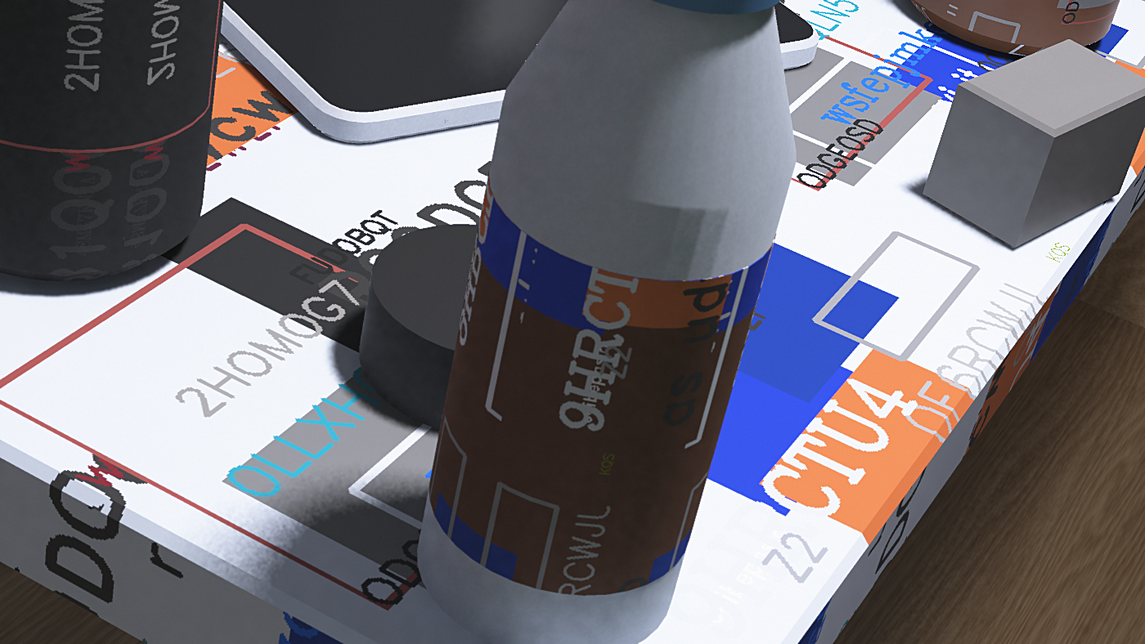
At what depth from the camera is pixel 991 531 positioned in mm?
1576

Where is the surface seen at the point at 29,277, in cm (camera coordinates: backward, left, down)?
(-42.2, 10.8, -0.9)

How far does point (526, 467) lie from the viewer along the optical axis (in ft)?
1.117

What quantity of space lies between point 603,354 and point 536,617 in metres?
0.055

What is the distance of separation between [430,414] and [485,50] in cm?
14.5

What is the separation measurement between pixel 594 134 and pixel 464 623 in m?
0.098

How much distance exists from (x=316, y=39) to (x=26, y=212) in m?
0.122

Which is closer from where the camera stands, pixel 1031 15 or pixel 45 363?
pixel 45 363

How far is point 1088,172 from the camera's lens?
516mm

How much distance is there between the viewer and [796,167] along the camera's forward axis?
0.522 meters

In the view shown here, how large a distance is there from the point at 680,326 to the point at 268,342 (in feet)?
0.405

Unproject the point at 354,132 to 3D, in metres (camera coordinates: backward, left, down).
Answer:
(-0.488, 0.050, -0.044)

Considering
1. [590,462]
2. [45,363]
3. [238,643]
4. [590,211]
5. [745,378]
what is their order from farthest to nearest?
[745,378] → [45,363] → [238,643] → [590,462] → [590,211]

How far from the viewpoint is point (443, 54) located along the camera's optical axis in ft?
1.700

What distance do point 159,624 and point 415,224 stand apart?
0.123 meters

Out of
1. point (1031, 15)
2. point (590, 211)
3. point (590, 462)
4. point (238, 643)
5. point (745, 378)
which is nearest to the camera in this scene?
point (590, 211)

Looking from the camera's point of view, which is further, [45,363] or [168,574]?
[45,363]

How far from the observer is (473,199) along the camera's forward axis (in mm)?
481

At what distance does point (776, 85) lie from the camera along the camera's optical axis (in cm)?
31.7

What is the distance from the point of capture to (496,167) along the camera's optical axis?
0.328m

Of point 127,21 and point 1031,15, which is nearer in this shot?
point 127,21

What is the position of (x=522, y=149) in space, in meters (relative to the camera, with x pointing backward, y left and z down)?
(-0.318, 0.008, -0.026)

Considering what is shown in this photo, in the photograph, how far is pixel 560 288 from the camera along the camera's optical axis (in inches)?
12.66
